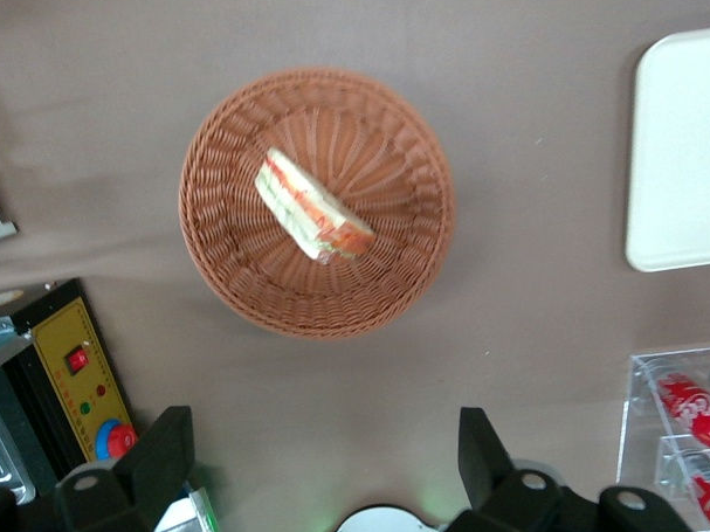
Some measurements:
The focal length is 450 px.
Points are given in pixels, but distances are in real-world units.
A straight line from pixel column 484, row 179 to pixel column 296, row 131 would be 22.2 centimetres long.
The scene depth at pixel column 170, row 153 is 51.9 centimetres.
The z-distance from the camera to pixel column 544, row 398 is 62.3 centimetres.
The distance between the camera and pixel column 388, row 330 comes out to 59.1 centimetres.
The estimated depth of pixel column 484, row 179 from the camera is 52.6 centimetres.
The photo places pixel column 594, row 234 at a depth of 54.6 centimetres.
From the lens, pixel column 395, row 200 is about 52.1 centimetres away.
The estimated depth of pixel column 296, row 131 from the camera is 49.9 centimetres.
